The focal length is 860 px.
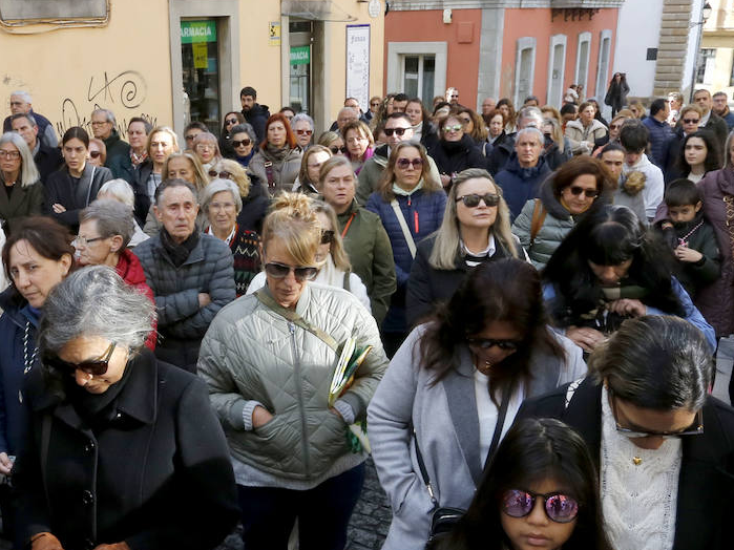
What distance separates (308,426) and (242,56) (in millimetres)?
11118

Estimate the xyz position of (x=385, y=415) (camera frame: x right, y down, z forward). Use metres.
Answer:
(0.06, 0.49, 2.99)

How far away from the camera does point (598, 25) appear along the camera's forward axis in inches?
1232

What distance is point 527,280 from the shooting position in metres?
2.68

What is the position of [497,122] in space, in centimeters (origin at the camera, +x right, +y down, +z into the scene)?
(168, -199, 1182)

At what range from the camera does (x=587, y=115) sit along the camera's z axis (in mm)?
13445

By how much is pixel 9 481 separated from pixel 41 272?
0.96 metres

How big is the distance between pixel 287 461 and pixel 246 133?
5.79 m

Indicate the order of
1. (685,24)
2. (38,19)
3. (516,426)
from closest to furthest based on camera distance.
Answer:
(516,426), (38,19), (685,24)

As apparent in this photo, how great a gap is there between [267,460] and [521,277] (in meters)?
1.32

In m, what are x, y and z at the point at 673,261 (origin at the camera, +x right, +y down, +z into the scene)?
(1.22, -0.04, 3.62)

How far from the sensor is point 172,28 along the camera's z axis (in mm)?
11947

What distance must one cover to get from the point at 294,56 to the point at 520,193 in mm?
8978

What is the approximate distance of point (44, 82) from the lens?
1010 cm

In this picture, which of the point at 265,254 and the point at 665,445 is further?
the point at 265,254

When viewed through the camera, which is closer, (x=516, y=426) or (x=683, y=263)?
(x=516, y=426)

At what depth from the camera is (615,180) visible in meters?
6.38

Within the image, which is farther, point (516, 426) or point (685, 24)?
point (685, 24)

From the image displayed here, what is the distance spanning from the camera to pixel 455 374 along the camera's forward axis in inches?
111

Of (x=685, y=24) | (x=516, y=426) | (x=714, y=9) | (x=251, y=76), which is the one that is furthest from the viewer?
(x=714, y=9)

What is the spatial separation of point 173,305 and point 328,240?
963 mm

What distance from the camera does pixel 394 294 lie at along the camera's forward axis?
554cm

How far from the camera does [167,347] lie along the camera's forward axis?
4.80 meters
